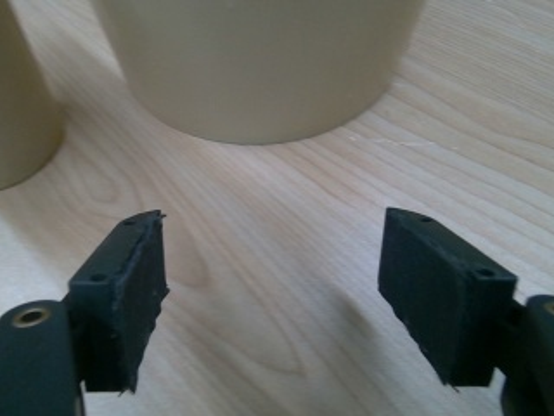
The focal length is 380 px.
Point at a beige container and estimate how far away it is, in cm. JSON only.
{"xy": [253, 71], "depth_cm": 12.0}
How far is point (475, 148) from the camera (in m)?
0.146
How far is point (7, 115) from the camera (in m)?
0.130
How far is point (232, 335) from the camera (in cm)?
11.5
